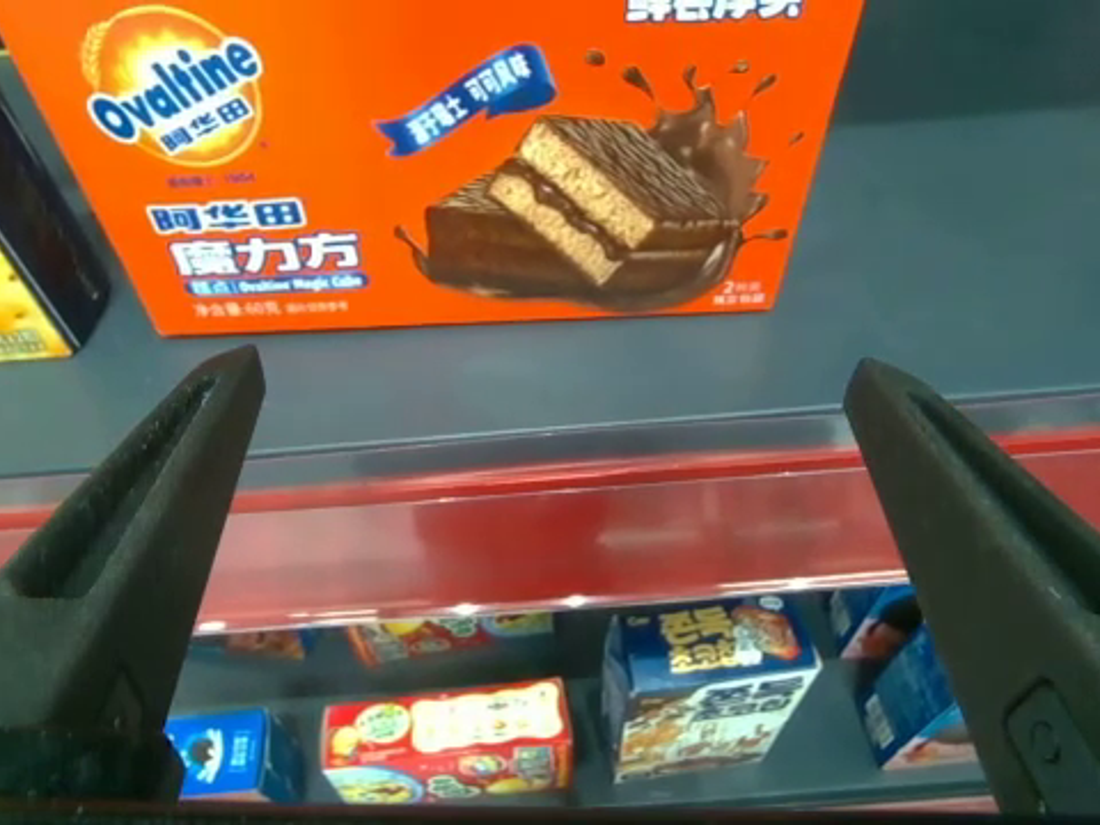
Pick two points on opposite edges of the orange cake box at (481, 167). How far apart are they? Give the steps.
True size ≈ 16.5 cm
Endpoints: (72, 167), (814, 167)
Size in the image = 814 − 72 = 742 px
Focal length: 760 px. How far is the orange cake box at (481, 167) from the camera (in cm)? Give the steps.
Distance from the camera = focal length × true size / size in the image = 760 × 16.5 / 742 = 16.9 cm
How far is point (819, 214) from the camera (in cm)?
22.1
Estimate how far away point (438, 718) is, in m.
0.423
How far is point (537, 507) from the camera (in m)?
0.173
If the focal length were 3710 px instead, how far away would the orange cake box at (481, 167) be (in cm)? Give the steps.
Distance from the camera = focal length × true size / size in the image = 3710 × 16.5 / 742 = 82.5 cm
